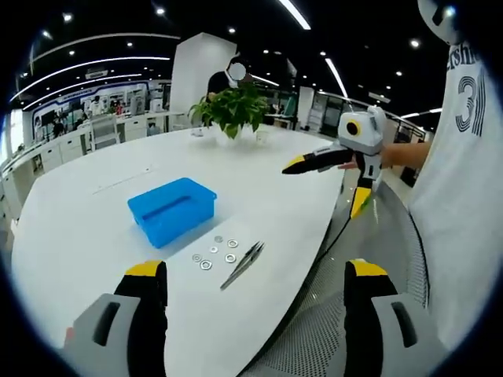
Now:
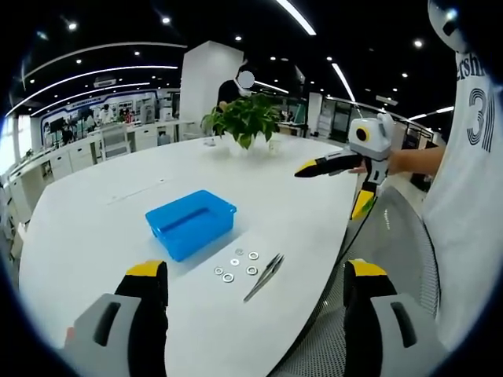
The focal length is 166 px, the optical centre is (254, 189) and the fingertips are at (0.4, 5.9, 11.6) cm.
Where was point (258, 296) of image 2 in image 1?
[235, 285]
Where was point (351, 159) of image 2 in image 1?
[341, 155]
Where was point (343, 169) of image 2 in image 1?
[333, 164]
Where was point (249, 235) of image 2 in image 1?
[230, 222]
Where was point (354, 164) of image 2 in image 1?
[345, 159]
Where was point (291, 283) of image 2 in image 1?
[271, 272]
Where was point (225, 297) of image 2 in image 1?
[203, 285]
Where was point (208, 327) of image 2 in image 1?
[184, 315]
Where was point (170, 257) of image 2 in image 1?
[150, 244]
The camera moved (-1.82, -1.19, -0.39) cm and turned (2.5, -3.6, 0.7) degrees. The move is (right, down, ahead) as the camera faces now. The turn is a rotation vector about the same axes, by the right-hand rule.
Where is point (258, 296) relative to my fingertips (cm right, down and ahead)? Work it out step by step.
In image 1: (235, 285)
Lens distortion: too large to triangulate
Depth by eye: about 22.1 cm
Right of the camera: about 0.7 cm
Down from the camera: about 16.8 cm
From the fingertips = (right, down, depth) - fingertips = (0.7, 16.8, 22.1) - (0.4, 5.9, 11.6) = (0.3, 10.9, 10.5) cm
Is that point where the fingertips would close? no
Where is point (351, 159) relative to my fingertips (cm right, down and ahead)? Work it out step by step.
In image 1: (341, 155)
Lens distortion: too large to triangulate
Depth by eye: about 26.2 cm
Right of the camera: about 17.8 cm
Down from the camera: about -5.4 cm
From the fingertips = (right, down, depth) - fingertips = (17.8, -5.4, 26.2) - (0.4, 5.9, 11.6) = (17.4, -11.3, 14.6) cm
Is that point where the fingertips would close? no
